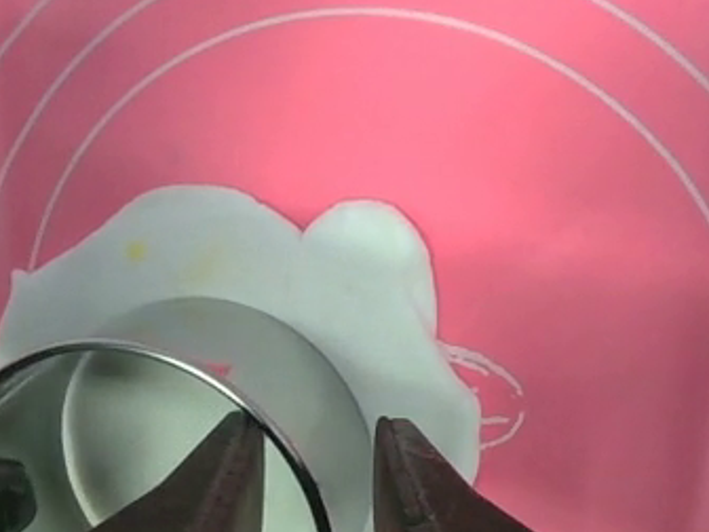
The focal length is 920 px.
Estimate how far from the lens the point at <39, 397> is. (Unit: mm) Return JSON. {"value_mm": 165}
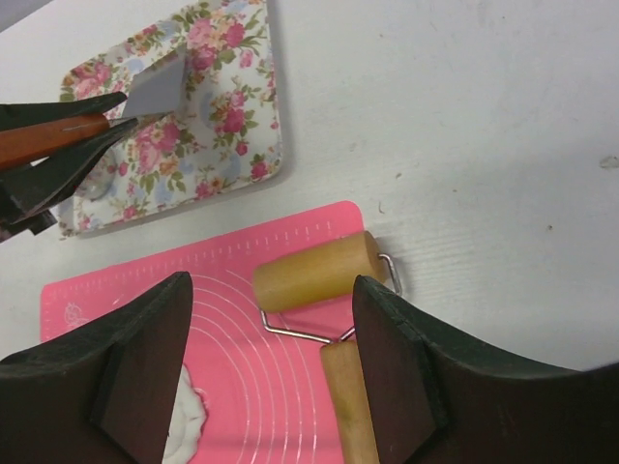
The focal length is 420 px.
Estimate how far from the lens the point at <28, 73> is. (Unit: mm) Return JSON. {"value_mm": 560}
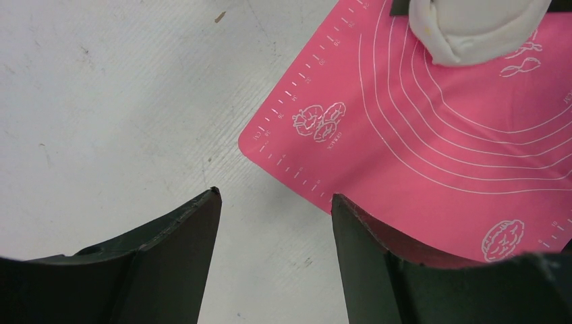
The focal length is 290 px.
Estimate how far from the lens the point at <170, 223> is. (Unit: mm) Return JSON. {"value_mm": 99}
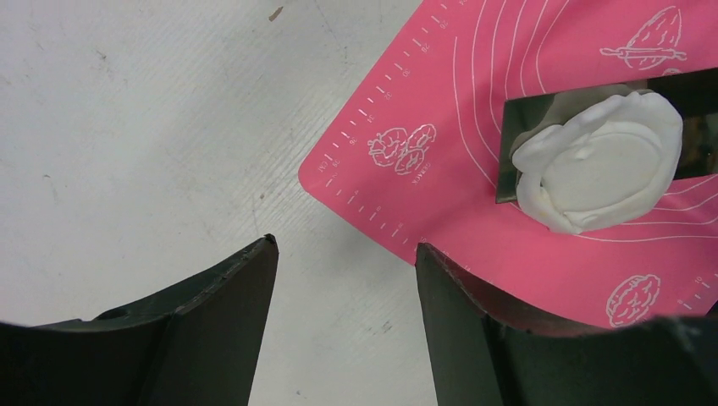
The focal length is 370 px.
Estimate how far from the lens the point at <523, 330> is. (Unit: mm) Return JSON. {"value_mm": 63}
